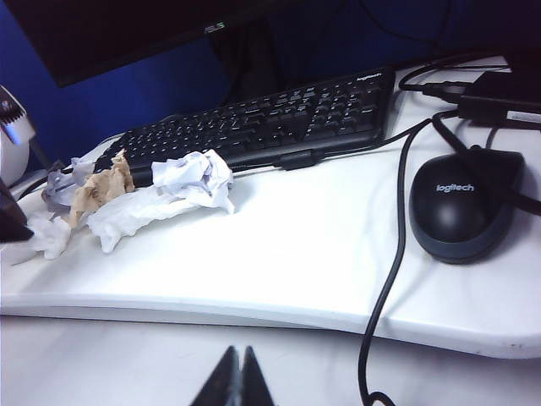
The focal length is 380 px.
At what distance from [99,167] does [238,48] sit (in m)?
0.259

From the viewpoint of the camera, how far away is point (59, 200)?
48.5 cm

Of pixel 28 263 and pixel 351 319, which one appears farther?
pixel 28 263

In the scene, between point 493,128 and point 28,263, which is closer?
point 493,128

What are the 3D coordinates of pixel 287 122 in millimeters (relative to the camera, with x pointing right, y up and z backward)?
(14, 92, -443)

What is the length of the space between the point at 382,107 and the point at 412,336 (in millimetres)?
263

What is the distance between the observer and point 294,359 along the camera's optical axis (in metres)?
0.267

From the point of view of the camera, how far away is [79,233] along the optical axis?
445mm

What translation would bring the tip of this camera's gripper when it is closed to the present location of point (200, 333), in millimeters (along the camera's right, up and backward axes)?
(-52, -71, -221)

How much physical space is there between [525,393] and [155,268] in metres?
0.269

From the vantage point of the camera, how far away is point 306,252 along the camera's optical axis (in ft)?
0.906

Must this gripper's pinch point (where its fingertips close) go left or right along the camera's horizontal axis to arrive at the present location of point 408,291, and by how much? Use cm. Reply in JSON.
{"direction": "right", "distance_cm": 8.3}

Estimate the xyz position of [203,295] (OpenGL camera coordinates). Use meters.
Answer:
(-0.052, -0.067, -0.276)

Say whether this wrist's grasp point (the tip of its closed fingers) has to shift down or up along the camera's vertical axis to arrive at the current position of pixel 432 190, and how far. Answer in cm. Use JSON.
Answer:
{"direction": "up", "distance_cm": 4.4}

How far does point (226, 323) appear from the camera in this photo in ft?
0.964

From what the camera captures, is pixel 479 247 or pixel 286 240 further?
pixel 286 240

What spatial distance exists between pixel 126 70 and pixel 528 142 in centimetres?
66.0

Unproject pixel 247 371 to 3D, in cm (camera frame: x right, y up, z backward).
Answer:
(-0.6, -3.7, -8.4)

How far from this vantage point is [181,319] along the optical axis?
30.7 centimetres

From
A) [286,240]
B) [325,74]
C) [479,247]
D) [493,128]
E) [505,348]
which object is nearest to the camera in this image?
[505,348]

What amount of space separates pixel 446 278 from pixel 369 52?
43.3cm

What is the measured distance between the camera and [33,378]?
338mm

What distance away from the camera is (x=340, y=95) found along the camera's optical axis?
448mm

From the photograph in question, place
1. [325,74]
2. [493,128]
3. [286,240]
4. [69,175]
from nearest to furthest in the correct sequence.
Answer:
[286,240], [493,128], [69,175], [325,74]

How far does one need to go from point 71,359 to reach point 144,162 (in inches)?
9.80

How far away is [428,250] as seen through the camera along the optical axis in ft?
0.729

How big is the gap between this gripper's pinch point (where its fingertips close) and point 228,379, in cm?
1.5
